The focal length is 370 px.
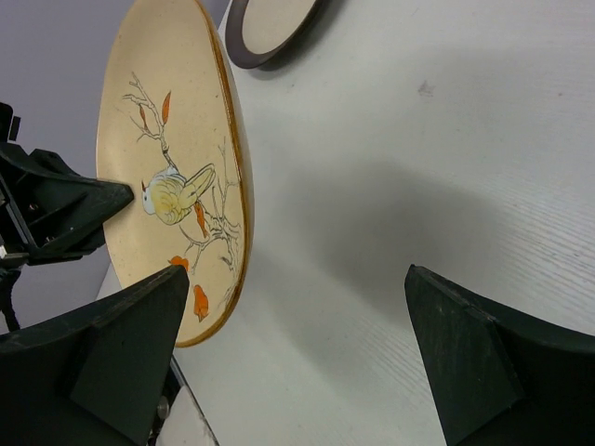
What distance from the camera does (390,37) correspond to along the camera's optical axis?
369 millimetres

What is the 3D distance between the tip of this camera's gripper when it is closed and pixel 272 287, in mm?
267

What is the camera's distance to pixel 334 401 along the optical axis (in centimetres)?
32.2

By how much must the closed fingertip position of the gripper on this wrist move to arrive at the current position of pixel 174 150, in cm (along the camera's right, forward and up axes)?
(-6.9, 6.2, 6.2)

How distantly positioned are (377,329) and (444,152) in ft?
0.52

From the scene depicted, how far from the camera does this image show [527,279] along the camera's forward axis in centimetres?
24.0

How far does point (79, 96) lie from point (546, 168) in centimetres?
66.8

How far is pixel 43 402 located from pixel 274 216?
370 mm

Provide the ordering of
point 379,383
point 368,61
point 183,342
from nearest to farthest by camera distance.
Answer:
point 183,342, point 379,383, point 368,61

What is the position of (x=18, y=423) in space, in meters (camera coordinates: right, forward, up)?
(-0.048, 0.063, -0.035)

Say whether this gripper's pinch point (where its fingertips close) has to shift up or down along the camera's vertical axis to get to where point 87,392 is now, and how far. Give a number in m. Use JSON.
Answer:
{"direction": "down", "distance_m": 0.017}

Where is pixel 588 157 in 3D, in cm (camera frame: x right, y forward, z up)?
(18.8, 23.2, 4.1)

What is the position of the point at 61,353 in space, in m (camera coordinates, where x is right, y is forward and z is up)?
(-0.046, 0.071, -0.026)

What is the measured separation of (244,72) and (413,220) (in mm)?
376

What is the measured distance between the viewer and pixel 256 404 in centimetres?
38.8

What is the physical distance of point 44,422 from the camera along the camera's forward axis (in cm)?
6.8

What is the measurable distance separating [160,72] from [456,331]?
0.647ft

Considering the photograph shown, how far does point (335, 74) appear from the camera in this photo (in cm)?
41.4

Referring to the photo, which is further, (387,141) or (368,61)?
(368,61)

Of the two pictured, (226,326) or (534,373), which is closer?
(534,373)

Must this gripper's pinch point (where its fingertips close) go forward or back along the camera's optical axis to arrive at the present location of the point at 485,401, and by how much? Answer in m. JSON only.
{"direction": "back", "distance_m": 0.064}

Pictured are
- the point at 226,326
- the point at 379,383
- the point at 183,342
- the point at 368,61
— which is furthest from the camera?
the point at 226,326

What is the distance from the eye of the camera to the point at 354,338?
323 mm

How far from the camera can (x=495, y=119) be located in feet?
0.91

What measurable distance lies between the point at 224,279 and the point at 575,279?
212mm

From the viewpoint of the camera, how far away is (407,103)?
338 millimetres

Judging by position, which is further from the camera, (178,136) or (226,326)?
(226,326)
